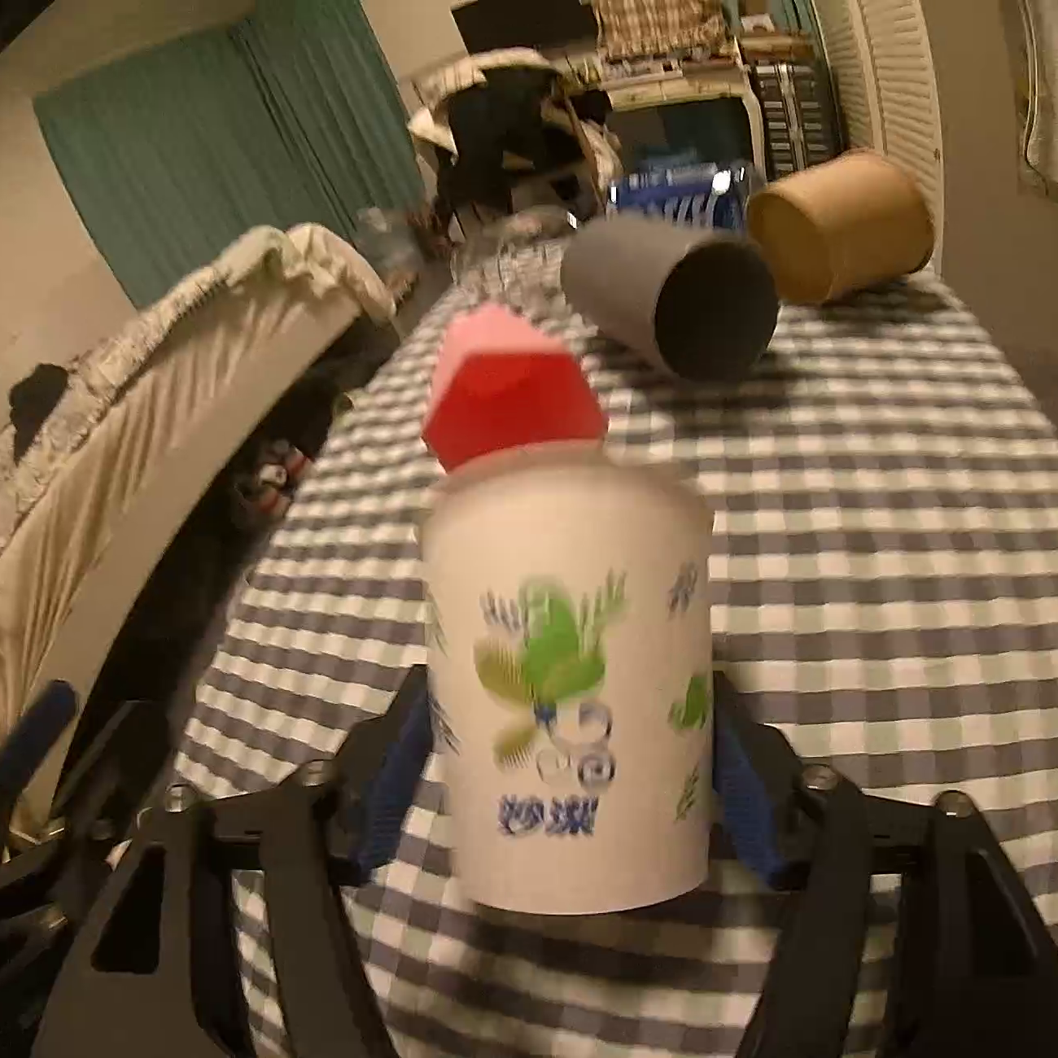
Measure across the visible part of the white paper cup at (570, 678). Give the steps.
Physical span ≈ 5.4 cm
Edges: (430, 678), (710, 678)
Apparent span = 710 - 430 = 280 px
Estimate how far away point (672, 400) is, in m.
0.214
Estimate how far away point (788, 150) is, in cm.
142.4
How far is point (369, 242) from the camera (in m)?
2.121
